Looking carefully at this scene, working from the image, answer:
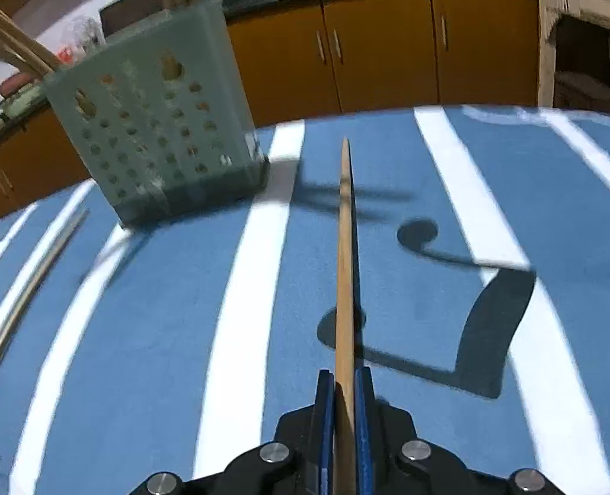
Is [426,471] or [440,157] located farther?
[440,157]

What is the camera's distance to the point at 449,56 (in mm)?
1136

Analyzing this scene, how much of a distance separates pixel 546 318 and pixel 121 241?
11.40 inches

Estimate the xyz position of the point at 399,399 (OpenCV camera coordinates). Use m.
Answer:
(0.036, 0.058, 0.127)

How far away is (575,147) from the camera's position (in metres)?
0.24

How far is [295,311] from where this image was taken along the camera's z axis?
0.569 feet

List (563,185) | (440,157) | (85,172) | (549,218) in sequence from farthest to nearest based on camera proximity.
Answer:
1. (85,172)
2. (440,157)
3. (563,185)
4. (549,218)

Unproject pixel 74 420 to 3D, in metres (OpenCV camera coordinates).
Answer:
(-0.127, 0.086, 0.151)

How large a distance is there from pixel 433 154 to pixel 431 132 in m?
0.04

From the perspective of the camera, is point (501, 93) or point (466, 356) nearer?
point (466, 356)

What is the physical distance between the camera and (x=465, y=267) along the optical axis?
0.17 m

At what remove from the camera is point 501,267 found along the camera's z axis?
16.4 cm

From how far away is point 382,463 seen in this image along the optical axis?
63 mm

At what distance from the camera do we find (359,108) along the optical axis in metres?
1.33

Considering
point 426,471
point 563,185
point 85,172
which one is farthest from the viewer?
point 85,172

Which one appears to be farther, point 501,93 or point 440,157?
point 501,93

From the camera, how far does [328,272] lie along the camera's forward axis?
188 mm

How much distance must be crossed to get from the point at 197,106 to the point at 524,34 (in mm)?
1361

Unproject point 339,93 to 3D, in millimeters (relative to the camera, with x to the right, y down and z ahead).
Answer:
(117, -584, 1296)

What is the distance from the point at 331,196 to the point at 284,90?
1203 millimetres

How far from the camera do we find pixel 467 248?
0.18m

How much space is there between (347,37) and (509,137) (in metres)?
1.09

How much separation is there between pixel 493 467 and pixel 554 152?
0.822ft
